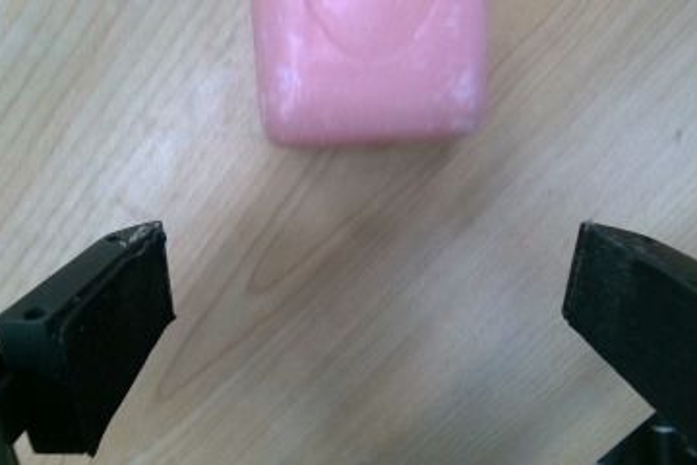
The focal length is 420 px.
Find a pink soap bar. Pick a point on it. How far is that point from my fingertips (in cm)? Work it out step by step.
Where the fingertips would meet: pixel (361, 240), depth ≈ 11.2 cm
Pink soap bar: pixel (372, 64), depth ≈ 9.1 cm
Forward = object depth − fingertip depth = 9.1 − 11.2 = -2.1 cm
Right of the fingertips ≈ 0.1 cm
Down from the fingertips ≈ -3.8 cm
Total distance = √(forward² + right² + down²) = √((-2.1)² + 0.1² + (-3.8)²) = 4.3 cm
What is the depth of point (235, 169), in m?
0.126
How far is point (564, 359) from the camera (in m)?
0.135
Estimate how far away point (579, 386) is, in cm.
13.7
